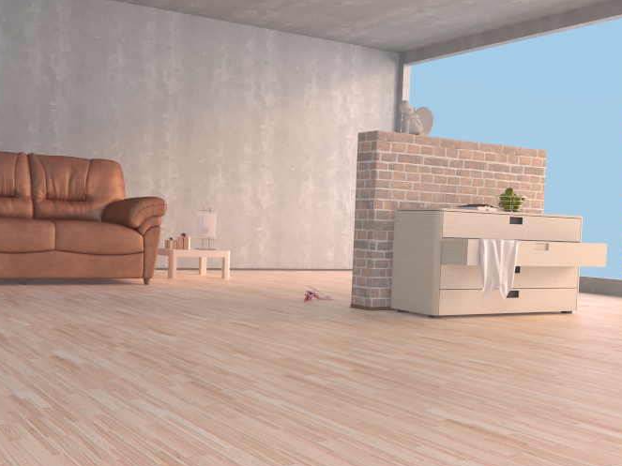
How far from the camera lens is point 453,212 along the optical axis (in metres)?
4.60

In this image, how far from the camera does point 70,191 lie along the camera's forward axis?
657 centimetres

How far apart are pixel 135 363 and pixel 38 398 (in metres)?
0.61

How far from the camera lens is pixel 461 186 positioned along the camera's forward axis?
205 inches

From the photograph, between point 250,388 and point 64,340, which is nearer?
point 250,388

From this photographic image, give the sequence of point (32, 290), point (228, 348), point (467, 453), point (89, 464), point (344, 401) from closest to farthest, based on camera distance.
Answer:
point (89, 464)
point (467, 453)
point (344, 401)
point (228, 348)
point (32, 290)

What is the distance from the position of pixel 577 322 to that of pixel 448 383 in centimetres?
228

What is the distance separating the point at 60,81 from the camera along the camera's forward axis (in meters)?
7.54

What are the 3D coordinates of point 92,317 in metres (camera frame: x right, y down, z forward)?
(-1.06, 0.41, 4.06)

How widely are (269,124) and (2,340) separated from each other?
570cm

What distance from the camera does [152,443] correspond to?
71.1 inches

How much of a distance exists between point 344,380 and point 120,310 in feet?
6.83

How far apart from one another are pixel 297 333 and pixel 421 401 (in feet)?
4.75

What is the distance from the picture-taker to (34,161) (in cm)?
651

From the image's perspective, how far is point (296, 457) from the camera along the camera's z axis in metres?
1.74

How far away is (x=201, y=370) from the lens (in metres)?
2.71

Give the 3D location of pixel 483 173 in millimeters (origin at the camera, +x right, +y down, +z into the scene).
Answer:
(1105, -377, 5314)

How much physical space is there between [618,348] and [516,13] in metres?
4.69

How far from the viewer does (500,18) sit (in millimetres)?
7747

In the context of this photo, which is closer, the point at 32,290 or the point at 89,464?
the point at 89,464

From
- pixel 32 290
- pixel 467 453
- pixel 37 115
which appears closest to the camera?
pixel 467 453

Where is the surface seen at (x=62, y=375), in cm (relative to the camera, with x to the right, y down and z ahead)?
(-76, 44, 255)

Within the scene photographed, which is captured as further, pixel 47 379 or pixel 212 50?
pixel 212 50
